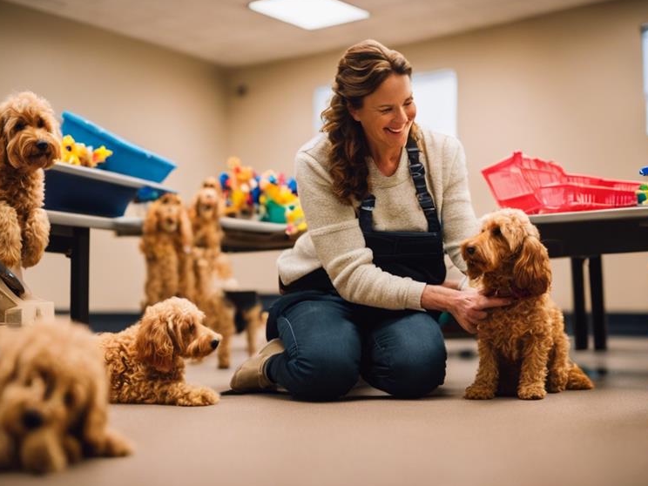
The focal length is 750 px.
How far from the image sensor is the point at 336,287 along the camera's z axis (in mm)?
2607

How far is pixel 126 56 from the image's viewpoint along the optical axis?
7853 millimetres

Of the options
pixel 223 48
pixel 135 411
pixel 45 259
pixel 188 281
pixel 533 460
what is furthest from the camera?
pixel 223 48

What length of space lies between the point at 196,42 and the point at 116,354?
6.14m

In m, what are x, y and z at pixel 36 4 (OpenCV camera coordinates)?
(-2.61, -2.16, 6.84)

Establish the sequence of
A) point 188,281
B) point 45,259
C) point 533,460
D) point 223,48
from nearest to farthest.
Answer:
point 533,460, point 188,281, point 45,259, point 223,48

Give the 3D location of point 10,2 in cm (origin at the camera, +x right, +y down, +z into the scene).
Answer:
(-281, -215, 673)

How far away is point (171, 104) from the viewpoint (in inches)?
332

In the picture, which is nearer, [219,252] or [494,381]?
[494,381]

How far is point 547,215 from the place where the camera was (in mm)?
2986

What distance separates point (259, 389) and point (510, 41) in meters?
5.64

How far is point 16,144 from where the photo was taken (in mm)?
2578

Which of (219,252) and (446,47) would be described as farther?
(446,47)

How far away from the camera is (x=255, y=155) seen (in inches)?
355

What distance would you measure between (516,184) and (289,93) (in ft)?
18.8

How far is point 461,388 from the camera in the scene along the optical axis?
2925 millimetres

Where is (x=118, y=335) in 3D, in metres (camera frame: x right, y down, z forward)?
(-0.71, 0.32, 2.58)

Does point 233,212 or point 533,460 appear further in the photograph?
point 233,212

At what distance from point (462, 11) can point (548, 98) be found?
1.15m

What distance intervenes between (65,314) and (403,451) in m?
5.32

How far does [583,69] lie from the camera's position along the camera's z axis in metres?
6.99

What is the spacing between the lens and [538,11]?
281 inches

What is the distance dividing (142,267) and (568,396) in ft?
20.0
